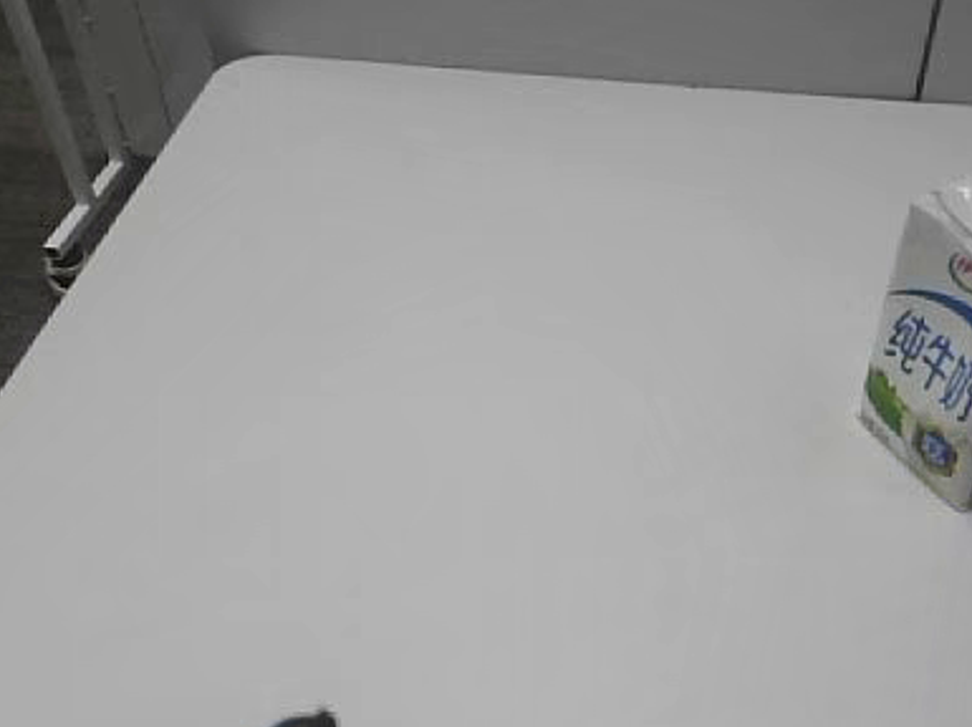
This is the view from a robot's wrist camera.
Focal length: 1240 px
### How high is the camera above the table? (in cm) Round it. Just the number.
35

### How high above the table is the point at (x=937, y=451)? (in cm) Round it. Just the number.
2

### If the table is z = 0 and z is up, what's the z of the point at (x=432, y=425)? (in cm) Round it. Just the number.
0

